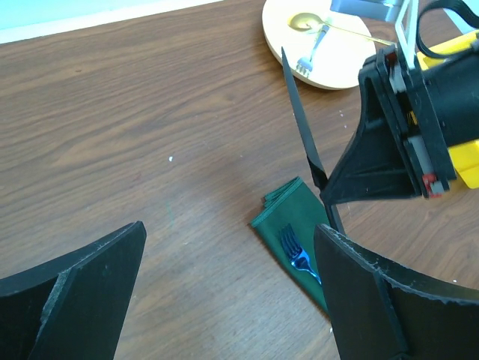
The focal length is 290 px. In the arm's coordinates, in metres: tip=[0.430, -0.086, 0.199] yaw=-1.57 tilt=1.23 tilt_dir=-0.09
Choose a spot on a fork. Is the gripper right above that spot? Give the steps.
Fork: pixel (296, 254)
Where the gripper would land: (191, 265)
Gap right in the picture ≈ 0.122 m
Gap up in the picture ≈ 0.015 m
Picture right, in the arm's axes = (cos(yaw), sin(yaw)) = (cos(-1.57), sin(-1.57)) = (0.001, -1.000)
Picture up, in the arm's axes = (-sin(yaw), cos(yaw)) = (1.000, 0.001)
Move = gap right × picture right + gap up × picture up = 0.122 × (0.001, -1.000) + 0.015 × (1.000, 0.001) = (0.015, -0.122) m
New position = tip + move = (0.430, -0.086) + (0.015, -0.122) = (0.445, -0.208) m
Length of the move = √(0.015² + (-0.122)²) = 0.123 m
Lined up (within 0.02 m)? 0.123 ≥ 0.02, so no
